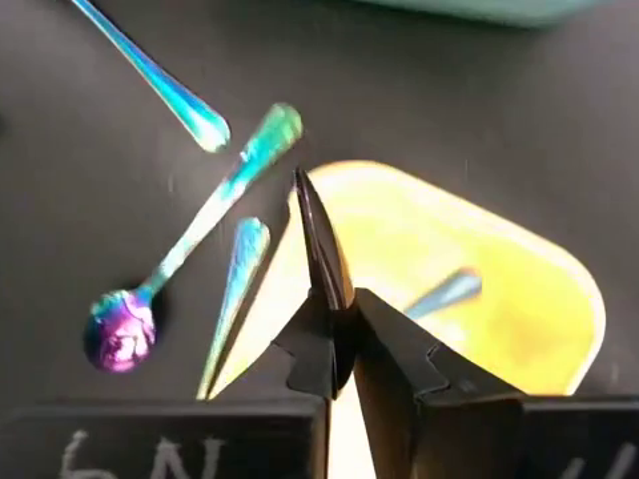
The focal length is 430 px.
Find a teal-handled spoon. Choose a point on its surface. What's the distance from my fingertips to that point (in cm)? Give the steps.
Where the fingertips would meet: pixel (350, 307), depth ≈ 10.9 cm
Teal-handled spoon: pixel (120, 326), depth ≈ 26.5 cm
Forward = object depth − fingertip depth = 26.5 − 10.9 = 15.6 cm
Right of the fingertips ≈ -12.6 cm
Down from the fingertips ≈ 3.9 cm
Total distance = √(forward² + right² + down²) = √(15.6² + (-12.6)² + 3.9²) = 20.4 cm
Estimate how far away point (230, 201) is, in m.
0.27
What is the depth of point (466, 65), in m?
0.25
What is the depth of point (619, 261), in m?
0.26
